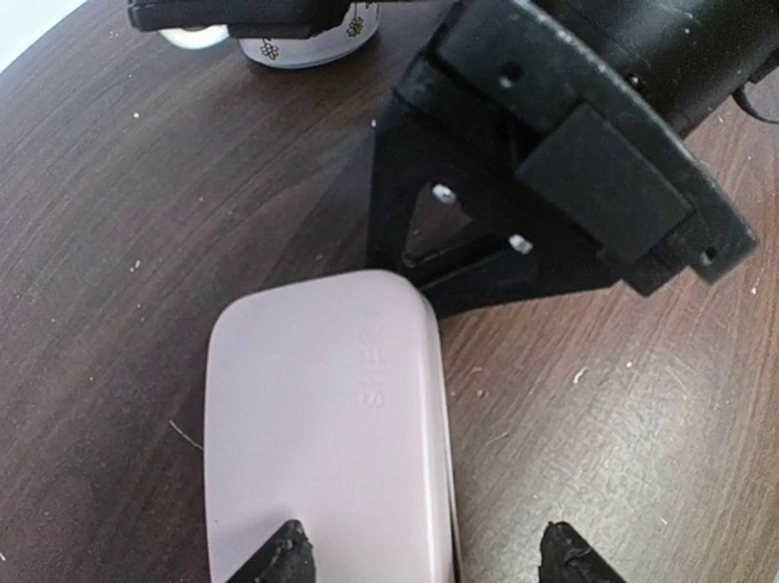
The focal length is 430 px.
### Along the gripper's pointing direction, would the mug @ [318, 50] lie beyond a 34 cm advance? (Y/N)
N

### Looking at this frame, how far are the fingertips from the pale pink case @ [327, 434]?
I'd put it at 3.7 cm.

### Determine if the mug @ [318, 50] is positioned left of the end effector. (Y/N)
Y

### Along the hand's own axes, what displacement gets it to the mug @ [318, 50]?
Move the gripper 5.9 cm left, 13.8 cm up and 17.6 cm forward.

